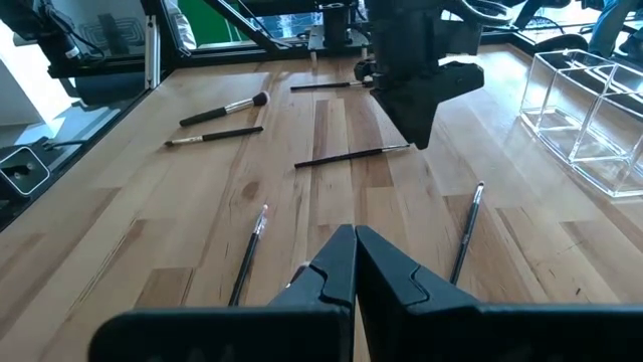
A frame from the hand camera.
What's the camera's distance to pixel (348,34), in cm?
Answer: About 69.1 cm.
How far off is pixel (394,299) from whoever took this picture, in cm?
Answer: About 6.4 cm.
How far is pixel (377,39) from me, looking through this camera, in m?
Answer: 0.317 m or so.
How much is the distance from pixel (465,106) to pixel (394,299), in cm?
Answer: 47.1 cm
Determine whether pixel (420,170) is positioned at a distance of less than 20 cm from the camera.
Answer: No
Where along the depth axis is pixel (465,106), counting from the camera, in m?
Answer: I'd say 0.475 m.
